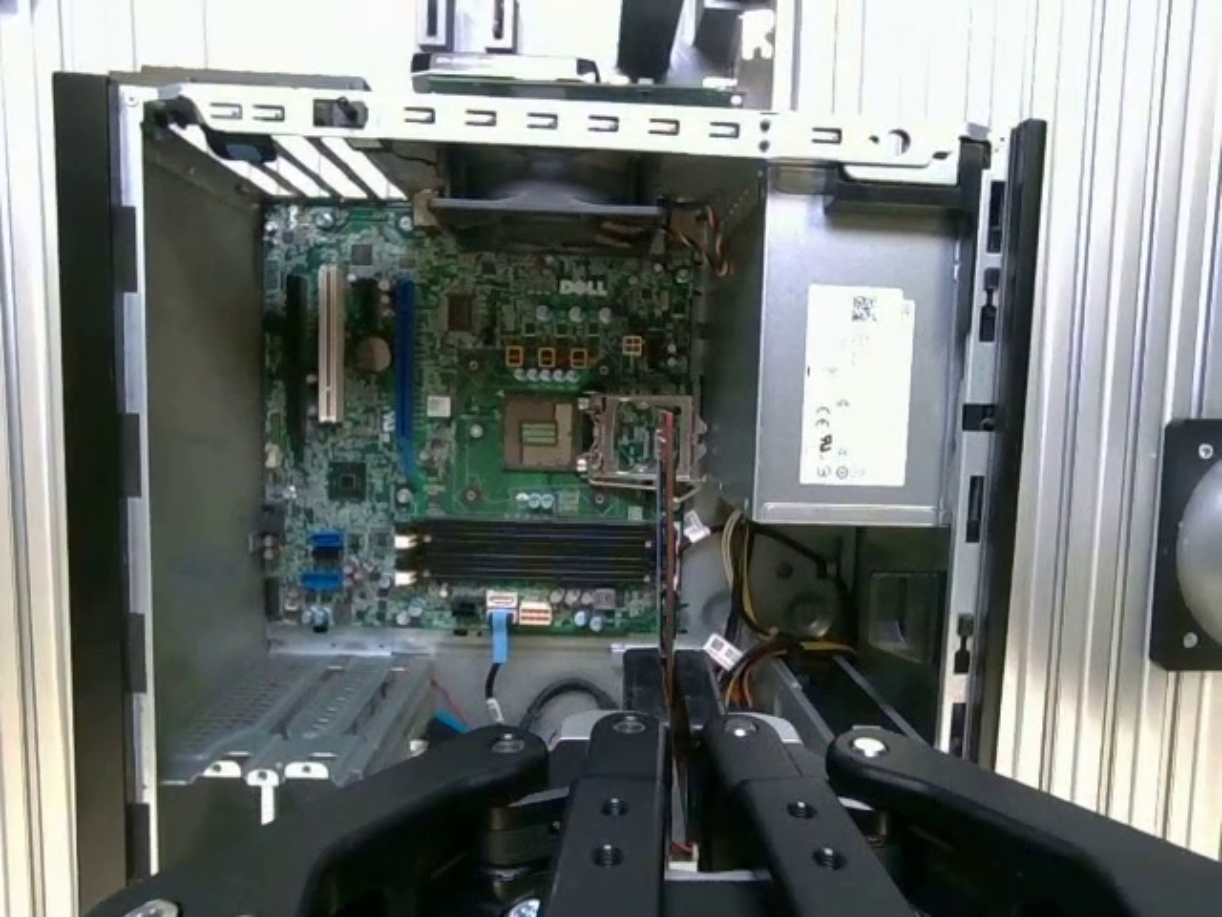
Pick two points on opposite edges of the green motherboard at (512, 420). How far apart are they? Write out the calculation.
Real size ≈ 24.7 cm
Opposite edges: (265, 415), (696, 425)
Size in the image = √((696 − 265)² + (425 − 415)²) = 431 px
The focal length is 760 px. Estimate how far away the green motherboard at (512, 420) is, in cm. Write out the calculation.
Depth = focal length × real size / size in the image = 760 × 24.7 / 431 = 43.6 cm
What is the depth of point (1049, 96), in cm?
44.4
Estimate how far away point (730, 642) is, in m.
0.45
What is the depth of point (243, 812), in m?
0.32
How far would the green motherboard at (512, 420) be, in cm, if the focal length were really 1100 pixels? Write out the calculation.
Depth = focal length × real size / size in the image = 1100 × 24.7 / 431 = 63.0 cm
